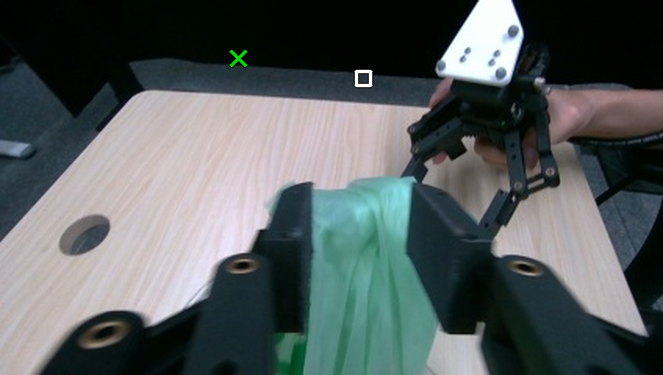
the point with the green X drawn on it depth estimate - 1.455 meters.
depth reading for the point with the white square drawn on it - 1.504 meters.
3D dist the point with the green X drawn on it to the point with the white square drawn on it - 0.549 meters.
